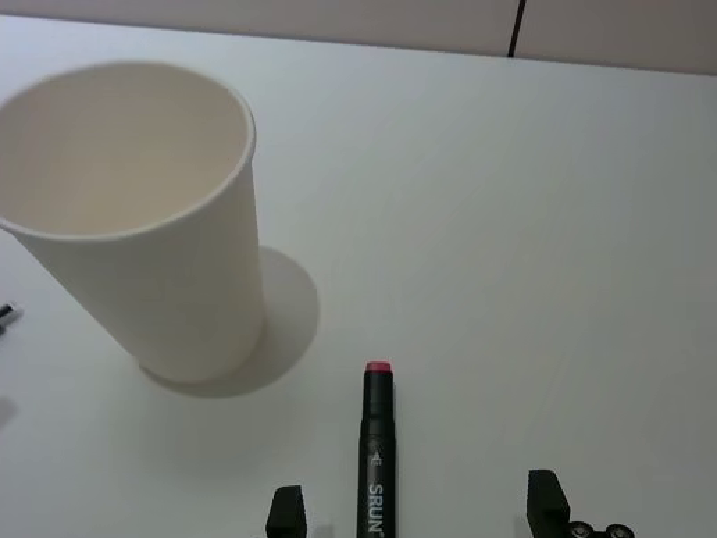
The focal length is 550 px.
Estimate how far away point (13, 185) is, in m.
0.182
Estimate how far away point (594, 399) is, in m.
0.280
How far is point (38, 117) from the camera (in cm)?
19.1
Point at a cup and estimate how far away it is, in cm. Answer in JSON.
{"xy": [128, 209], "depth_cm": 23.2}
